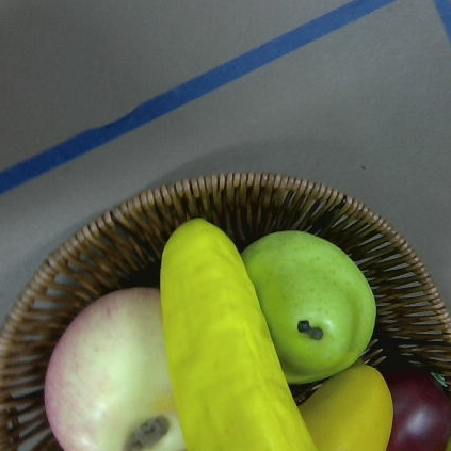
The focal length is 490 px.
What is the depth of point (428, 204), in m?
0.29
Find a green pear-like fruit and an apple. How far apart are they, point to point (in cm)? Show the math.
Green pear-like fruit: pixel (316, 296), depth ≈ 20.4 cm
Apple: pixel (107, 381), depth ≈ 18.9 cm
Offset across the image ≈ 8.7 cm
Depth offset = 20.4 − 18.9 = 1.5 cm
Total distance = √(offset across the image² + depth offset²) = √(8.7² + 1.5²) = 8.8 cm
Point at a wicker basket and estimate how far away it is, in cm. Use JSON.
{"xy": [112, 254], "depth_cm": 23.4}
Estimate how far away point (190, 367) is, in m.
0.17
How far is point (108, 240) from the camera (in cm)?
22.9
